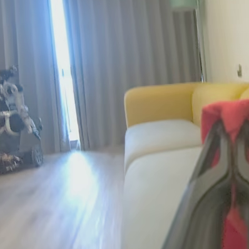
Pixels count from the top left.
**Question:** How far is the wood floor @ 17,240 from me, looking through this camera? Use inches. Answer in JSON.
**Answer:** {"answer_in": 71.9}

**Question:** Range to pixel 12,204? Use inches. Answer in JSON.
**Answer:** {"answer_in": 94.1}

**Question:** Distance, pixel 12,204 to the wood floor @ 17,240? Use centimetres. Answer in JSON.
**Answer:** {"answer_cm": 59.8}

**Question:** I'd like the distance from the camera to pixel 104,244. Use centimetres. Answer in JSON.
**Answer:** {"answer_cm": 159.8}

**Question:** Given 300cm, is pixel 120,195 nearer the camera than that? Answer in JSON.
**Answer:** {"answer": true}

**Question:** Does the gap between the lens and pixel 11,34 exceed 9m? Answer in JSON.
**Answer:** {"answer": false}

